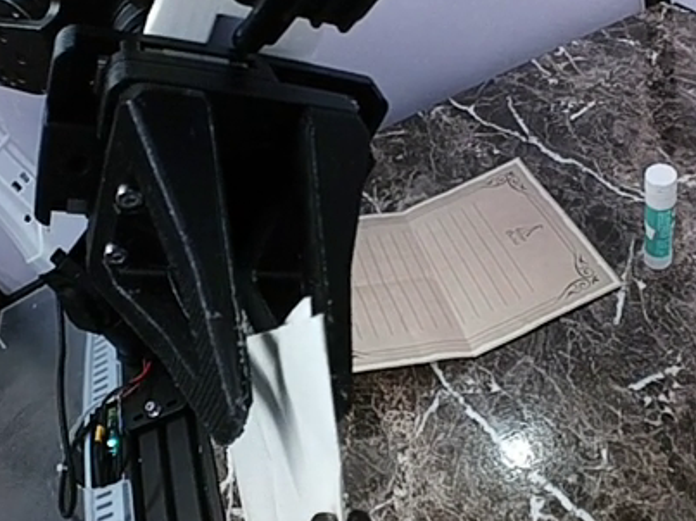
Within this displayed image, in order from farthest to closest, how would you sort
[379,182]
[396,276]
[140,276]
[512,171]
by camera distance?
[379,182]
[512,171]
[396,276]
[140,276]

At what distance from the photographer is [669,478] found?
315 millimetres

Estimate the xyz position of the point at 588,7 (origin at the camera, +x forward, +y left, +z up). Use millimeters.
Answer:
(697, -323, 334)

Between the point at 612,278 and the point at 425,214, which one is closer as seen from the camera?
the point at 612,278

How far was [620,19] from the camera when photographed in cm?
67.1

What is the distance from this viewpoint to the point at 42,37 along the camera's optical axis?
0.208 metres

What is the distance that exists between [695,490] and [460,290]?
24.3cm

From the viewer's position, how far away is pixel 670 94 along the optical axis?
21.47 inches

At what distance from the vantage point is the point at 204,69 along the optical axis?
0.471ft

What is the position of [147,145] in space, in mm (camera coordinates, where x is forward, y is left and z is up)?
(125, 44, 25)

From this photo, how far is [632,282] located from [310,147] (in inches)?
14.21

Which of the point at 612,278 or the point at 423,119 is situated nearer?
the point at 612,278

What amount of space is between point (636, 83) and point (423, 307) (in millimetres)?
361

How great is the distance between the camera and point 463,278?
19.07 inches

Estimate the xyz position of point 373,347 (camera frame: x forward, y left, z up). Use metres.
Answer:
(0.429, -0.019, -0.064)

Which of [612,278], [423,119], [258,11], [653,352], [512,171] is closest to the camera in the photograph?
[258,11]

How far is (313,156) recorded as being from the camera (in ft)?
0.481

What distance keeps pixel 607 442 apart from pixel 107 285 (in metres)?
0.325

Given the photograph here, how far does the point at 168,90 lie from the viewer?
0.132 metres

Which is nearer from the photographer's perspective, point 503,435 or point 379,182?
point 503,435

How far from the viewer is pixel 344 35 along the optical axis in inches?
24.46

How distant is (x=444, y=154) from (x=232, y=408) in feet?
1.720

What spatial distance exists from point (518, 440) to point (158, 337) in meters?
0.300
